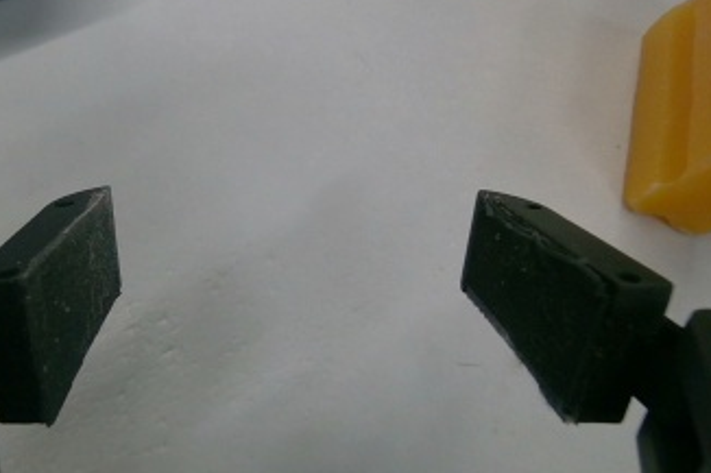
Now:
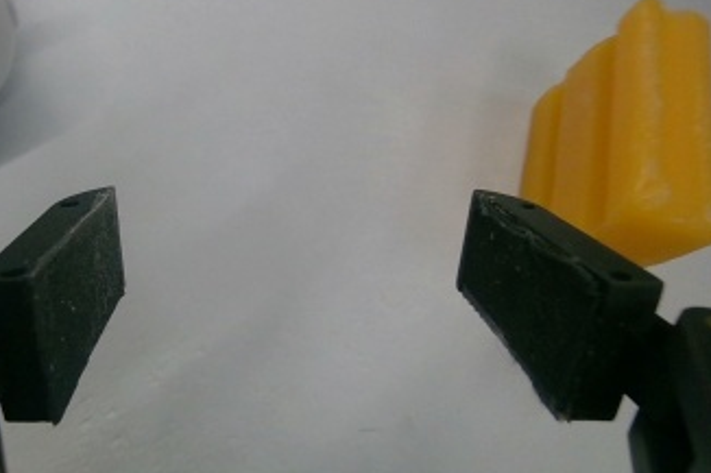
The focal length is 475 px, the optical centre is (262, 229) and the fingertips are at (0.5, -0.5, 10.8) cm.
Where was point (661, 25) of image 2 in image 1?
out of view
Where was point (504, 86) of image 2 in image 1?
[610, 8]
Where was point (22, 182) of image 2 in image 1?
[65, 61]
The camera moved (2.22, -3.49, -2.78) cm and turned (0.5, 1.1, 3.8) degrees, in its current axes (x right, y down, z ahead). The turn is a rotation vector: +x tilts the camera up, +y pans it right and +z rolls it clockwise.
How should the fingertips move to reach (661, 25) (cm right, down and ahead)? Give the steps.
Match in image 1: out of view, so can't triangulate
Depth ≈ 18.7 cm
Right of the camera ≈ 15.9 cm
Down from the camera ≈ -8.1 cm
Offset = (right, down, depth) − fingertips = (15.9, -8.1, 18.7) − (0.5, -0.5, 10.8) = (15.4, -7.6, 7.9) cm
Between the fingers? no
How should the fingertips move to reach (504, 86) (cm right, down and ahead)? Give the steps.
Match in image 1: (610, 8)
Lens distortion: small
Without the rotation = (610, 8) rotated by (-0.5, -1.1, -3.8) degrees = (580, -6)
Disparity in y = -6 − 86 = -92 px
Pixels from centre = -6 − 229 = -235 px
Depth = (focal length × move down − pixels from centre × move ahead) ÷ disparity = (475 × (-3.49) − (-235) × (-2.78)) ÷ (-92) = (-1657.75 − 653.3) ÷ (-92) = -2311.05 ÷ (-92) = 25.1 cm
Right of the camera = (x − centre x) × depth ÷ focal length = (504 − 262) × 25.1 ÷ 475 = 12.8 cm
Down from the camera = (y − centre y) × depth ÷ focal length = (86 − 229) × 25.1 ÷ 475 = -7.6 cm
Offset = (right, down, depth) − fingertips = (12.8, -7.6, 25.1) − (0.5, -0.5, 10.8) = (12.3, -7.1, 14.3) cm
Between the fingers? no
